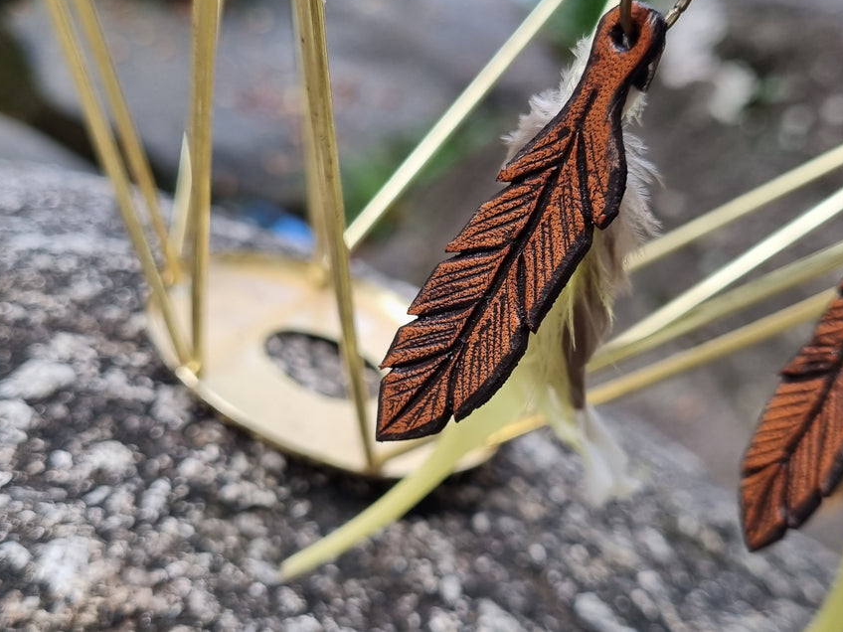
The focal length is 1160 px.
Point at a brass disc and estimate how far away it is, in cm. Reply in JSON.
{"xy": [264, 380], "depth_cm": 18.5}
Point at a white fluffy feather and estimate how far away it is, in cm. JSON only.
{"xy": [590, 295], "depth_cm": 12.8}
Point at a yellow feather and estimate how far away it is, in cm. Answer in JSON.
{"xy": [461, 437], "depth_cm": 13.7}
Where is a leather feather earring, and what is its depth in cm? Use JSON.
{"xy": [527, 282], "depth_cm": 11.6}
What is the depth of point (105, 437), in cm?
16.8
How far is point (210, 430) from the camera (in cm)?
17.6
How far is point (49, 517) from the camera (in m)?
0.152
